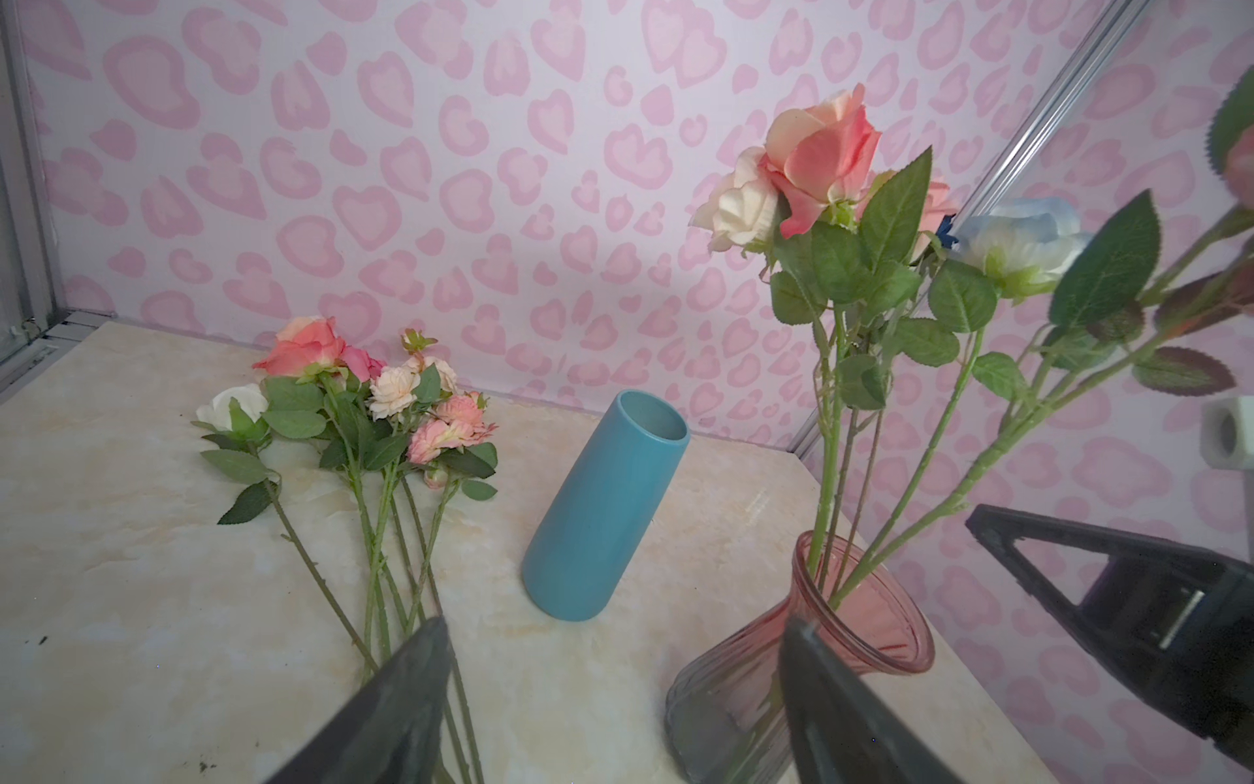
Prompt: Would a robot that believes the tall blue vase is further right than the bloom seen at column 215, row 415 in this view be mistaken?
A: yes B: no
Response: B

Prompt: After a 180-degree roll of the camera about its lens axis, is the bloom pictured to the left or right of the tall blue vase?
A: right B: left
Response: A

